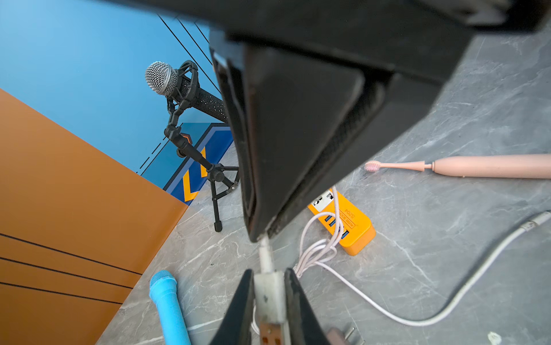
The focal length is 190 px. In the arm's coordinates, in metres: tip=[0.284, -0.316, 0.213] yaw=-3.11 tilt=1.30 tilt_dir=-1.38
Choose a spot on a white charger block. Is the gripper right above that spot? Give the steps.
White charger block: pixel (269, 295)
Spot straight below the gripper: (269, 278)
Gap right in the picture ≈ 0.006 m
Gap up in the picture ≈ -0.009 m
Picture right, in the arm's axes = (cos(yaw), sin(yaw)) = (cos(-3.11), sin(-3.11)) = (-1.000, -0.032)
Picture up, in the arm's axes = (-sin(yaw), cos(yaw)) = (0.032, -1.000)
Move = gap right × picture right + gap up × picture up = 0.006 × (-1.000, -0.032) + (-0.009) × (0.032, -1.000) = (-0.006, 0.009) m
Target = tip + move = (0.284, -0.316) + (-0.006, 0.009) = (0.278, -0.307) m
Length of the move = √((-0.006)² + 0.009²) = 0.011 m
Lined up (within 0.02 m)? 0.011 < 0.02, so yes
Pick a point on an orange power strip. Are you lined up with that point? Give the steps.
Orange power strip: pixel (352, 220)
Spot straight below the gripper: (269, 278)
Gap right in the picture ≈ 0.031 m
Gap up in the picture ≈ 0.103 m
Picture right, in the arm's axes = (cos(yaw), sin(yaw)) = (cos(-3.11), sin(-3.11)) = (-1.000, -0.032)
Picture up, in the arm's axes = (-sin(yaw), cos(yaw)) = (0.032, -1.000)
Move = gap right × picture right + gap up × picture up = 0.031 × (-1.000, -0.032) + 0.103 × (0.032, -1.000) = (-0.028, -0.104) m
Target = tip + move = (0.284, -0.316) + (-0.028, -0.104) = (0.256, -0.420) m
Length of the move = √((-0.028)² + (-0.104)²) = 0.108 m
Lined up (within 0.02 m)? 0.108 ≥ 0.02, so no
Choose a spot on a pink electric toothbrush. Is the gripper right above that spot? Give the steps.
Pink electric toothbrush: pixel (477, 166)
Spot straight below the gripper: (269, 278)
Gap right in the picture ≈ 0.181 m
Gap up in the picture ≈ 0.129 m
Picture right, in the arm's axes = (cos(yaw), sin(yaw)) = (cos(-3.11), sin(-3.11)) = (-1.000, -0.032)
Picture up, in the arm's axes = (-sin(yaw), cos(yaw)) = (0.032, -1.000)
Move = gap right × picture right + gap up × picture up = 0.181 × (-1.000, -0.032) + 0.129 × (0.032, -1.000) = (-0.177, -0.135) m
Target = tip + move = (0.284, -0.316) + (-0.177, -0.135) = (0.107, -0.451) m
Length of the move = √((-0.177)² + (-0.135)²) = 0.223 m
Lined up (within 0.02 m)? 0.223 ≥ 0.02, so no
